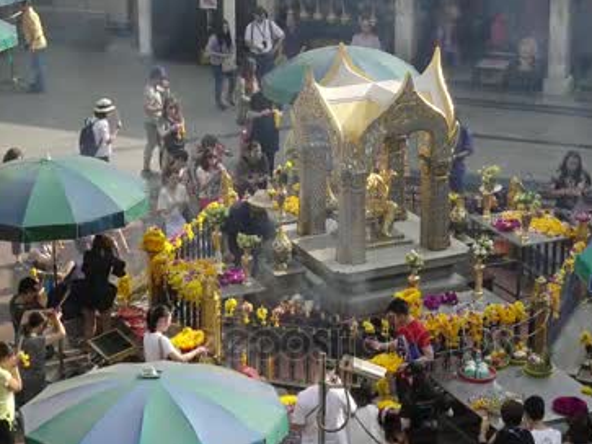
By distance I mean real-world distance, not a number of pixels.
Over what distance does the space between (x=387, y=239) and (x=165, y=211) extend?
2.95 m

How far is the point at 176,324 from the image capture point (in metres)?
16.1

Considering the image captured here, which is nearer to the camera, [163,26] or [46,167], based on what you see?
[46,167]

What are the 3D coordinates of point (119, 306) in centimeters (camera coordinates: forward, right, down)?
(1661, -198, 95)

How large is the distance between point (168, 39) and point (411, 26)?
17.6ft

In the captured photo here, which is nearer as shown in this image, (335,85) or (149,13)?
(335,85)

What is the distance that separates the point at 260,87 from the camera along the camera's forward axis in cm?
2305

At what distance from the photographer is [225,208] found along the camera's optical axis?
712 inches

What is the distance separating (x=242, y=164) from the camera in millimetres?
20007

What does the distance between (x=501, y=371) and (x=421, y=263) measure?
80.3 inches

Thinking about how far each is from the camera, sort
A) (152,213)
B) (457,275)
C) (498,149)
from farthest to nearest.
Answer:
(498,149), (152,213), (457,275)

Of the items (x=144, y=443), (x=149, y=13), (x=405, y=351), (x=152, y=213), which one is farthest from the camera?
(x=149, y=13)

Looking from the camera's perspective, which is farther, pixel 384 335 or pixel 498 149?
pixel 498 149

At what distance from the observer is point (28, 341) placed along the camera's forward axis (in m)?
14.4

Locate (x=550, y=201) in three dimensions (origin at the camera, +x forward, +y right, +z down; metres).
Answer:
(20.43, 3.55, -0.29)

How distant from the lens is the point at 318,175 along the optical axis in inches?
691

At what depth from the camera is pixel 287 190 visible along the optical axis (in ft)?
62.5

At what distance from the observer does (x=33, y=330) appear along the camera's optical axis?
14.3 metres

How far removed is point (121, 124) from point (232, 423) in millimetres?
15823

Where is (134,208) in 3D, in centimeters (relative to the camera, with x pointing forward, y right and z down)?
(1547, -169, -14)

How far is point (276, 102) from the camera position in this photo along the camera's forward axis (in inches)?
796

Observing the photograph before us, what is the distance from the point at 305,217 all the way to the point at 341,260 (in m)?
1.15

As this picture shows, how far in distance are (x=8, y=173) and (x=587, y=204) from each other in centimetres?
942
